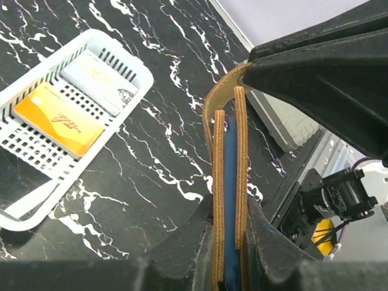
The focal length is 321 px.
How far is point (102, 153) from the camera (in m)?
0.407
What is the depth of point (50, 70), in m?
0.371
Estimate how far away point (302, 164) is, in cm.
68.7
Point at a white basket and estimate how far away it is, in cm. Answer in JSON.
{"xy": [120, 51], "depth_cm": 44.0}
